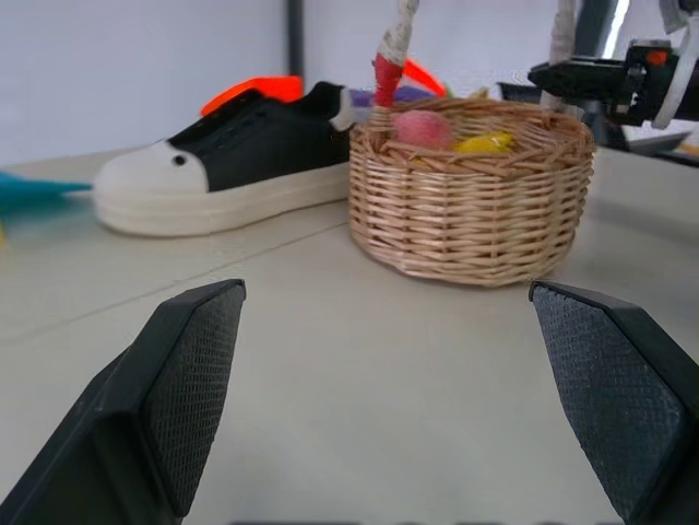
how far away is pixel (498,127) from the camera in this shot
Measure in m. Answer in JSON. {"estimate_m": 0.403}
depth of pixel (453,200)
Measure in m. Answer in JSON. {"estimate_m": 0.286}
How long would a straight line from pixel (514,121) to pixel (440,284) be (m)? Answer in JSON. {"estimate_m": 0.183}
Next, the distance between pixel (453,200) and pixel (108,163). Measure in m. Answer in JSON. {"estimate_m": 0.302}
Depth reading at pixel (440,284) (m)? Answer in JSON. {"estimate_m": 0.318}
